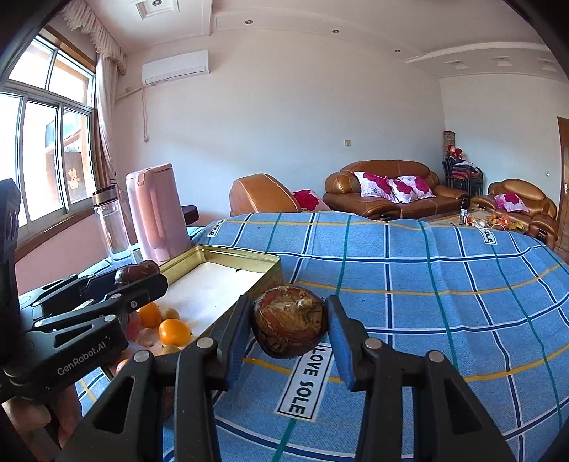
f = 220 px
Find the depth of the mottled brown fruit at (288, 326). Maybe 0.10 m.
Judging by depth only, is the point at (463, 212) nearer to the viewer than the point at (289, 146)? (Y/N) Y
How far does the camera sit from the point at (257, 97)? Its depth is about 2.14 m.
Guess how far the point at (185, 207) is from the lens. It's roughly 2.19 m from the lens.
